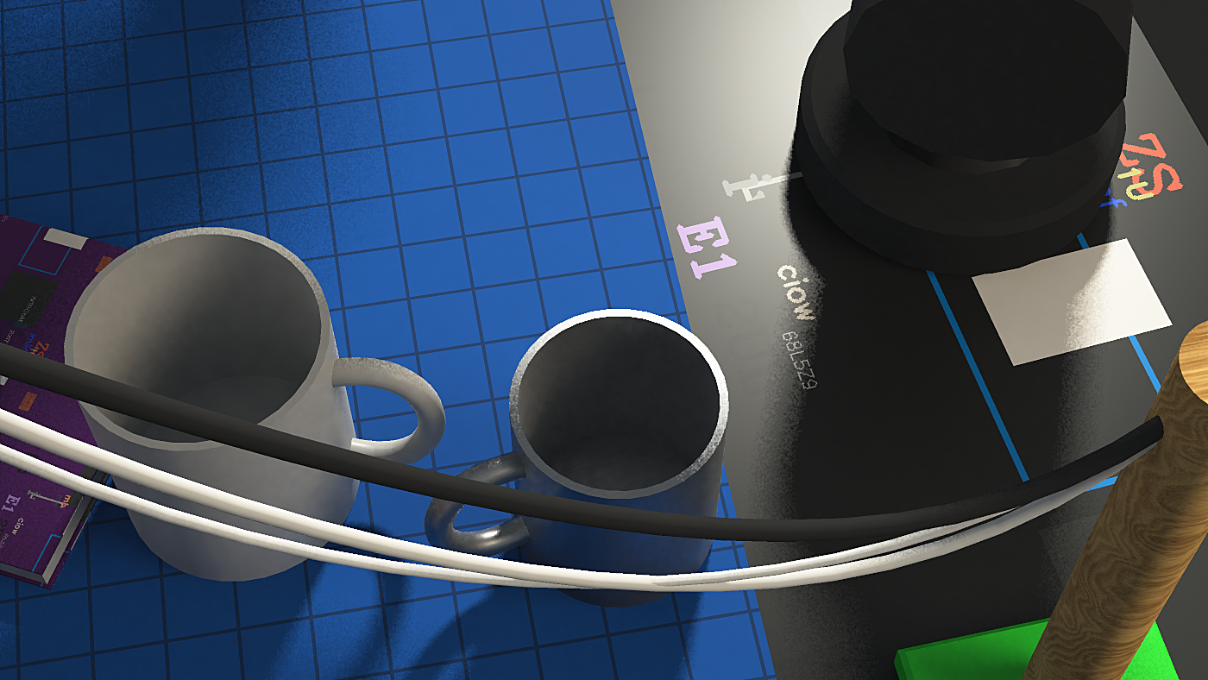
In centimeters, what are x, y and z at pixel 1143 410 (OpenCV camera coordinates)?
(21.2, 2.8, 76.5)

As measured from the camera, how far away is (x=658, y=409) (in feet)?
2.400

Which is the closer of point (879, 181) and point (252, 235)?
point (252, 235)

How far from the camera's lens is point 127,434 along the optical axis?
2.106ft

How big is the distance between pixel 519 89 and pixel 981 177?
205 millimetres

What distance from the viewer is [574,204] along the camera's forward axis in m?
0.816

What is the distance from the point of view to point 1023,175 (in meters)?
0.782

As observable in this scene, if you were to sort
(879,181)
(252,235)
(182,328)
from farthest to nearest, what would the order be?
(879,181)
(182,328)
(252,235)

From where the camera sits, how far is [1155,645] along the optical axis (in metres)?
0.695

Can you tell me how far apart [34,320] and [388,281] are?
14.0 cm

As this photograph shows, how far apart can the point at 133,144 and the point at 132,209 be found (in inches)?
1.35

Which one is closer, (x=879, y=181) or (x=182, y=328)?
(x=182, y=328)

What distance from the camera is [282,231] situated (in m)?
0.809

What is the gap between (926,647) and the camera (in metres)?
0.695

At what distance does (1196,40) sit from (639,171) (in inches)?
54.49

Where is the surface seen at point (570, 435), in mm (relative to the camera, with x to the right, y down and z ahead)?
(-13, 37, 746)

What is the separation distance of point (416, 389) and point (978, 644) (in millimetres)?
220

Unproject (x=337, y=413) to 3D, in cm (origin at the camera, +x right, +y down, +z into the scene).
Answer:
(-9.4, 2.6, 69.0)

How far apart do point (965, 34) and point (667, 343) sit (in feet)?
0.500

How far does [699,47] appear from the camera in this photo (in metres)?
0.863

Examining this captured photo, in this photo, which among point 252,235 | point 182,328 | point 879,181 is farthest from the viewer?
point 879,181

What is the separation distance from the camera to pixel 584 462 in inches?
29.39

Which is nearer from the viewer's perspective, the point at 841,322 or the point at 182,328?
the point at 182,328
